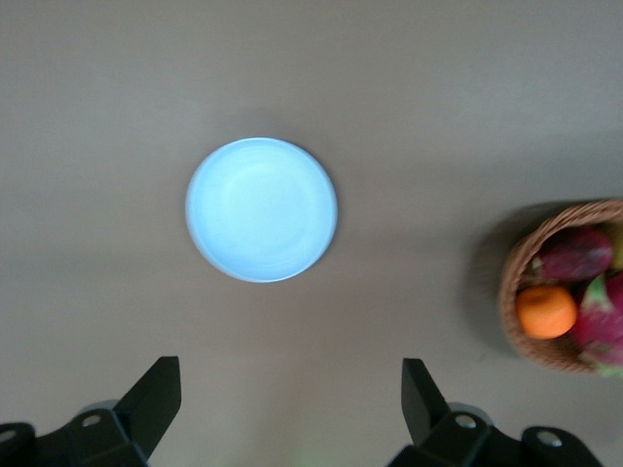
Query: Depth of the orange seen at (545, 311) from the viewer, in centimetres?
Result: About 49.9cm from the camera.
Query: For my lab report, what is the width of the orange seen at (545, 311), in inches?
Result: I'd say 3.0in.
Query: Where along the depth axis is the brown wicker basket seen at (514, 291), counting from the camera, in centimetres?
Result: It's about 49.7cm away.
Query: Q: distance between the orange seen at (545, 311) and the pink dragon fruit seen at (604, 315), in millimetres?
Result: approx 65mm
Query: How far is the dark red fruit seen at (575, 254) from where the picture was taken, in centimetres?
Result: Approximately 47.5cm.
